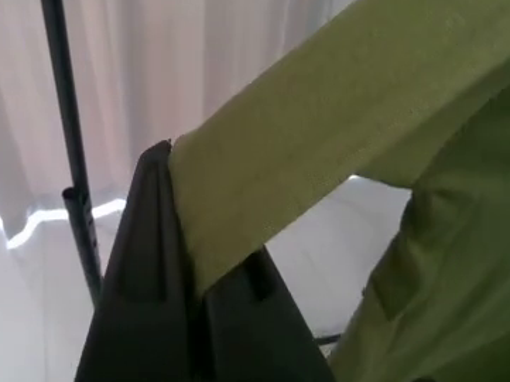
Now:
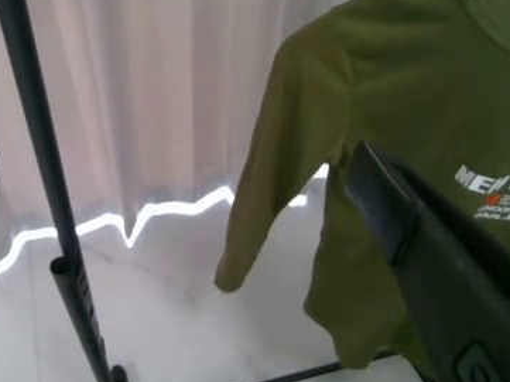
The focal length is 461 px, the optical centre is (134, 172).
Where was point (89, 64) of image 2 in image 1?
[108, 50]
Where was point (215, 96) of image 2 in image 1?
[224, 88]
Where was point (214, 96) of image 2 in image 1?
[222, 88]
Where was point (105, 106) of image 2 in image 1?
[121, 91]
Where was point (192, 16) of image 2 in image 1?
[204, 10]
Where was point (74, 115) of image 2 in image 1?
[92, 98]
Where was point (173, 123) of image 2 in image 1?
[183, 112]
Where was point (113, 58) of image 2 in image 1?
[130, 46]
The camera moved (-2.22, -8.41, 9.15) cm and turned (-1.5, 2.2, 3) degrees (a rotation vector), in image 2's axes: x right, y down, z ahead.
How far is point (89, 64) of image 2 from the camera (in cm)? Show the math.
Same point in image 1: (108, 50)
Lens distortion: small
Corrected for the turn = (108, 50) rotated by (1.5, -2.2, -3) degrees = (83, 39)
Disparity in y = 39 - 64 = -25 px
Pixels from centre = 39 - 172 = -133 px
Depth = (focal length * move down - pixels from centre * move ahead) / disparity = (461 * (-8.41) - (-133) * 9.15) / (-25) = (-3877.01 - (-1216.95)) / (-25) = -2660.06 / (-25) = 106.4 cm
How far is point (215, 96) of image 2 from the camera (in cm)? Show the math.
Same point in image 1: (224, 88)
Lens distortion: small
Corrected for the turn = (224, 88) rotated by (1.5, -2.2, -3) degrees = (201, 72)
Disparity in y = 72 - 96 = -24 px
Pixels from centre = 72 - 172 = -100 px
Depth = (focal length * move down - pixels from centre * move ahead) / disparity = (461 * (-8.41) - (-100) * 9.15) / (-24) = (-3877.01 - (-915)) / (-24) = -2962.01 / (-24) = 123.4 cm
